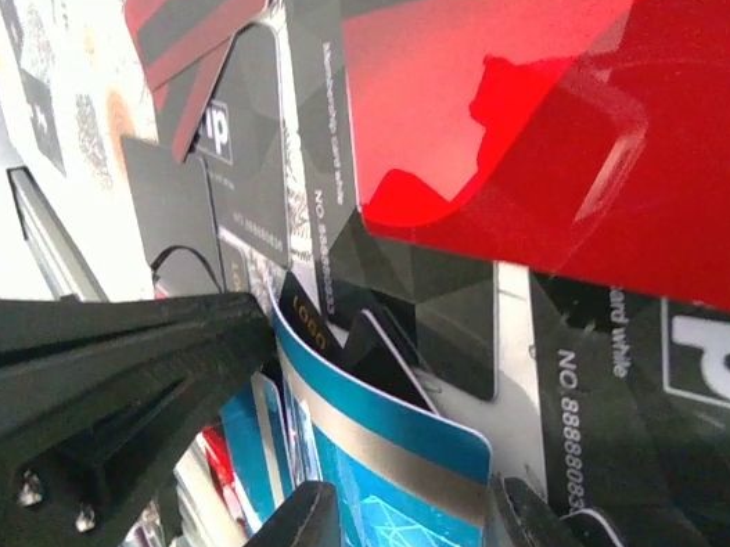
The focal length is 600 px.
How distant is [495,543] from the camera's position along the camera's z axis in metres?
0.083

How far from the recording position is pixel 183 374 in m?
0.143

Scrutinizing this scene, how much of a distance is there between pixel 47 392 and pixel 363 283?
0.069m

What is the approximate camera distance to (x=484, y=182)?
84mm

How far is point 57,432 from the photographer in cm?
12.7

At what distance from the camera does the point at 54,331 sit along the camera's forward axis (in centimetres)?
13.7

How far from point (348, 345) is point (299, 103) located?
0.051 m

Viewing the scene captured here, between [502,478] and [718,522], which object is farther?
[502,478]

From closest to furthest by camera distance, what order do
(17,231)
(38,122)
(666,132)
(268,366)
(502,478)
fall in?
(666,132) < (502,478) < (268,366) < (38,122) < (17,231)

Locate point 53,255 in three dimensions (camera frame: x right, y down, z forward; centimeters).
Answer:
(-24.5, -1.4, 48.7)

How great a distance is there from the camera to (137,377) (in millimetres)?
135

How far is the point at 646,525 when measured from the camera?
7.4 centimetres

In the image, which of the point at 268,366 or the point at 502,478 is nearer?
the point at 502,478

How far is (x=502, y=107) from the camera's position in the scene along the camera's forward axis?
3.07 inches

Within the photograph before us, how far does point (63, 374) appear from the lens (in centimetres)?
12.8

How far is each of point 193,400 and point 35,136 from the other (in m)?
0.335

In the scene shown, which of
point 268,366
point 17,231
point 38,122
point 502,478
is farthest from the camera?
point 17,231

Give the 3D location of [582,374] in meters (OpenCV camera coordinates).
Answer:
(0.029, 0.014, 0.077)

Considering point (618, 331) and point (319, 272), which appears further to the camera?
point (319, 272)

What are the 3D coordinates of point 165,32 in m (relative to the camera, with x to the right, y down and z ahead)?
(-0.054, -0.066, 0.169)

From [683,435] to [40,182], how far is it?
481 mm
